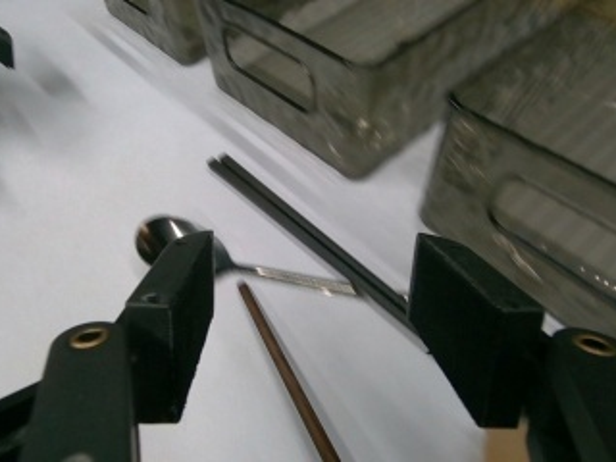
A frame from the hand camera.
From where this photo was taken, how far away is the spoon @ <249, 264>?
22 cm

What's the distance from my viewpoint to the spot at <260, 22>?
22 cm

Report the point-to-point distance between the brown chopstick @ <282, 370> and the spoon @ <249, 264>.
6 cm

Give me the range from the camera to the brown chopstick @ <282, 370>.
19 cm

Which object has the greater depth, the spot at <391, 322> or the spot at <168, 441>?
the spot at <391, 322>

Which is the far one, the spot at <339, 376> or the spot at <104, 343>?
the spot at <339, 376>

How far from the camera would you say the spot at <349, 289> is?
21 cm

